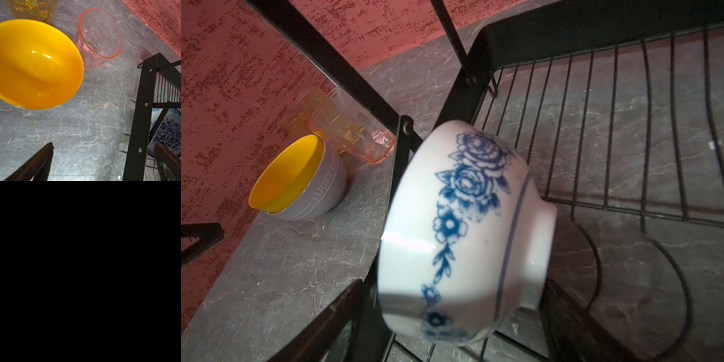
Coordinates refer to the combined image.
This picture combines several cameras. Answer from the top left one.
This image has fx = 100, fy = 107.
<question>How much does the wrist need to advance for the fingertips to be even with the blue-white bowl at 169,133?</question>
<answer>Depth-wise, along the approach, the blue-white bowl at 169,133 lies in front of the fingers by 4.3 in.</answer>
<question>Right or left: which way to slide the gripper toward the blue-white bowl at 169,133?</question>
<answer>Measured against the claw, the blue-white bowl at 169,133 lies right.</answer>
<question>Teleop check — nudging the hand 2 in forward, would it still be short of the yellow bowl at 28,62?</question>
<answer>yes</answer>
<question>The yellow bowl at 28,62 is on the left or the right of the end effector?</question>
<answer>For alignment with the yellow bowl at 28,62, the direction of travel is left.</answer>
